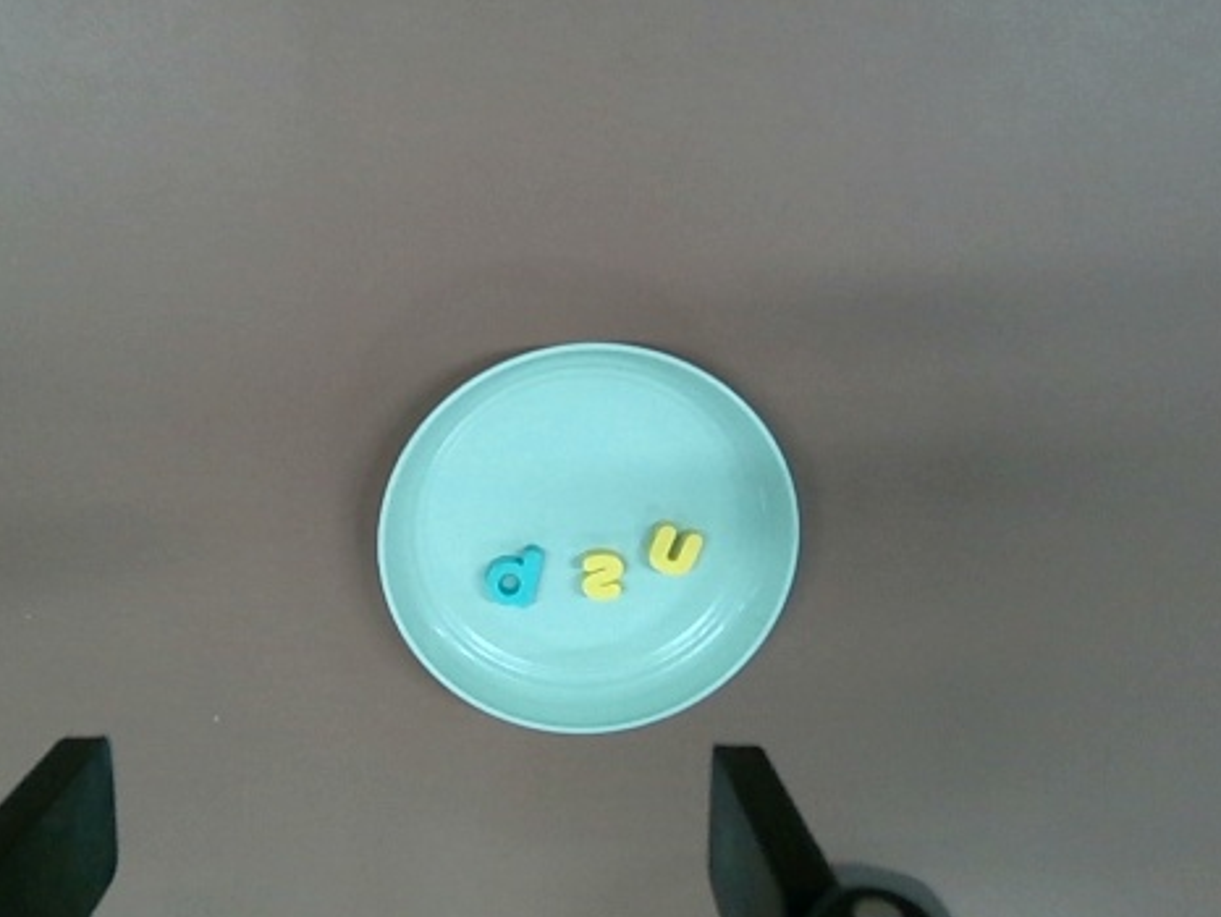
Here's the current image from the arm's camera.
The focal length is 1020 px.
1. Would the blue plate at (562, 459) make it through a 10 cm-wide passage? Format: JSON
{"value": false}
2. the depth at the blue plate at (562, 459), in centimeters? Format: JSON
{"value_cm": 48.6}
